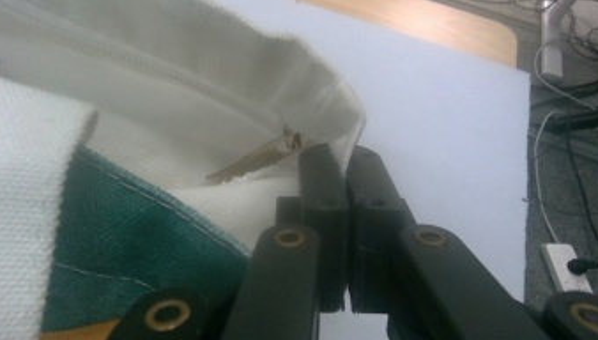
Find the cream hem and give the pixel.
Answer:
(317,103)

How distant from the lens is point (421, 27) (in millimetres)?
356

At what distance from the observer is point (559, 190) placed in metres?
1.075

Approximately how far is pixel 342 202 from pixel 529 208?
1142 millimetres

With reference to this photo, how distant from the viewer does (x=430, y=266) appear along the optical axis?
6.3 cm

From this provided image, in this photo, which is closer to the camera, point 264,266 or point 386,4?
point 264,266

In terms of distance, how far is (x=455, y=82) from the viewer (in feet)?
0.940

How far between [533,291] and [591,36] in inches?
44.29

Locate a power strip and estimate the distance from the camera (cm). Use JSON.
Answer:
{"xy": [561, 264], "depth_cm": 95.4}

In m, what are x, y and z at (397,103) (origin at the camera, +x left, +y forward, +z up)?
(-0.069, 0.268, 0.047)

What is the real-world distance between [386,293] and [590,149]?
55.10 inches

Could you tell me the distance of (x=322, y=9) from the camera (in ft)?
1.051

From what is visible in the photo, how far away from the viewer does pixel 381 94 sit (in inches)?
10.65

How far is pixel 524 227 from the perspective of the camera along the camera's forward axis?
0.224 meters

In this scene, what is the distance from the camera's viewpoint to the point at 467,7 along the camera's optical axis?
148.2cm

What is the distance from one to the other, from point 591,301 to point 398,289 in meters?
0.029

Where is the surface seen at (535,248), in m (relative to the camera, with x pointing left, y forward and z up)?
(-0.603, 0.979, -0.201)

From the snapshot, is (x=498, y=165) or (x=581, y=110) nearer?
(x=498, y=165)

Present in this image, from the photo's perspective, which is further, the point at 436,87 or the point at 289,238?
the point at 436,87
